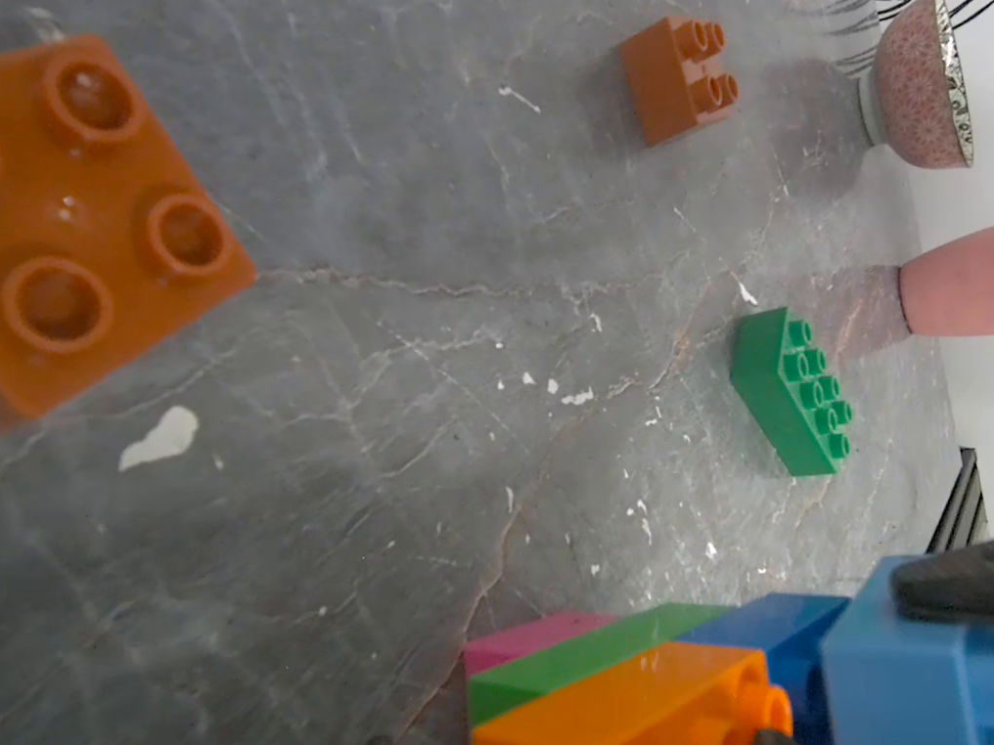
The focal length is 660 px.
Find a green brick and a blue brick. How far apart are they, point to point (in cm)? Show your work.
Green brick: pixel (784, 381), depth ~ 23.7 cm
Blue brick: pixel (926, 695), depth ~ 9.3 cm
Gap in the image plane ~ 5.0 cm
Depth gap = 23.7 - 9.3 = 14.4 cm
Straight-line distance = sqrt(gap in the image plane**2 + depth gap**2) = sqrt(5.0**2 + 14.4**2) = 15.2 cm
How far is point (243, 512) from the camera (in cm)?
10.2
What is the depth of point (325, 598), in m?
0.11
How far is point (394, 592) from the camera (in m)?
0.12
